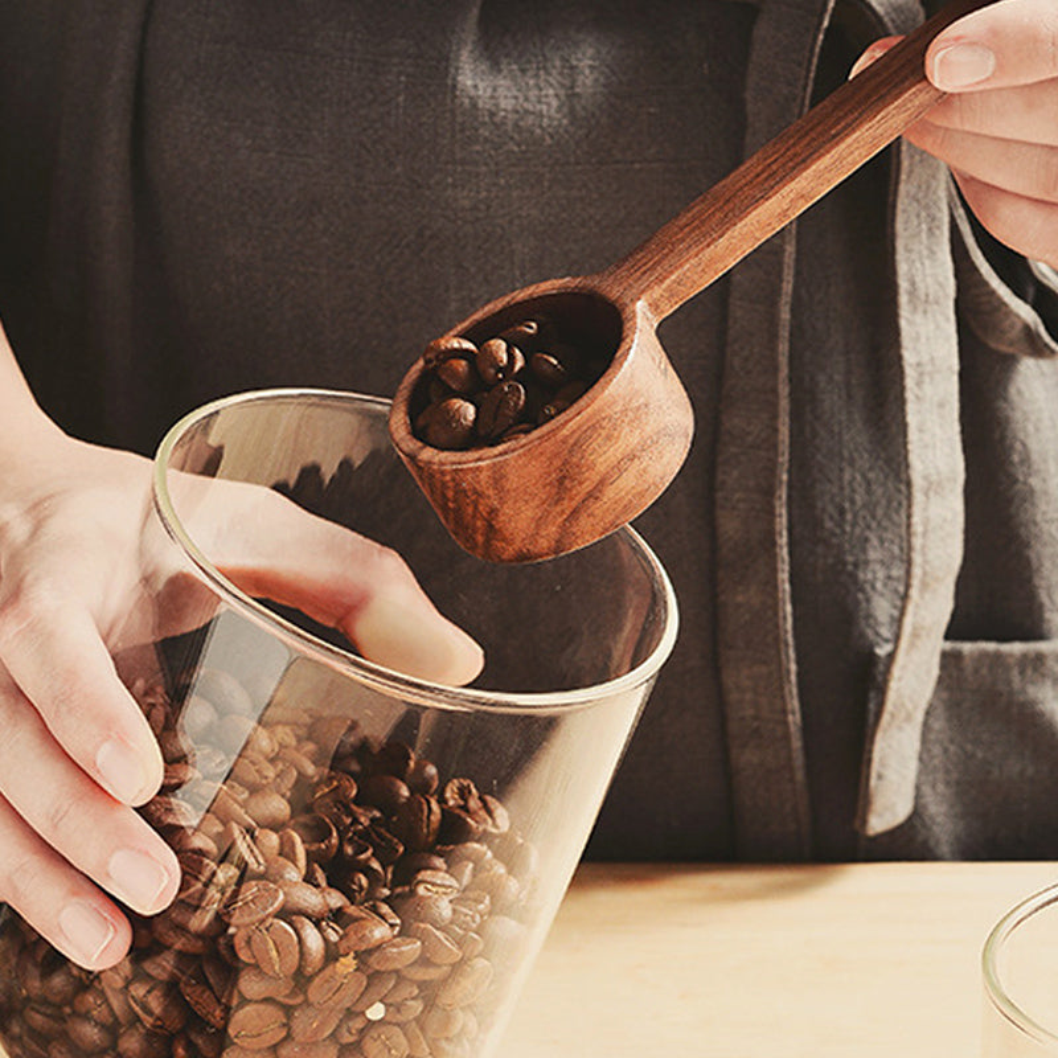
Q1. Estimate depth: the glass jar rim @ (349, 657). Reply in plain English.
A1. Close to 417 millimetres.

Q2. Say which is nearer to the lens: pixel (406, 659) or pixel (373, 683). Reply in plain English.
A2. It's pixel (373, 683).

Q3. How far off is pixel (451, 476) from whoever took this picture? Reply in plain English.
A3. It's roughly 465 millimetres from the lens.

